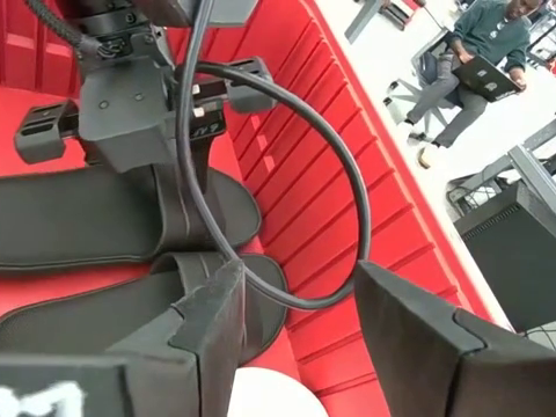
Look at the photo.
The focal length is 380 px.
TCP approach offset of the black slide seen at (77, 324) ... 129 mm.
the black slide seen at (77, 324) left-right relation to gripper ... Left.
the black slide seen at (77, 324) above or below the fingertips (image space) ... Below.
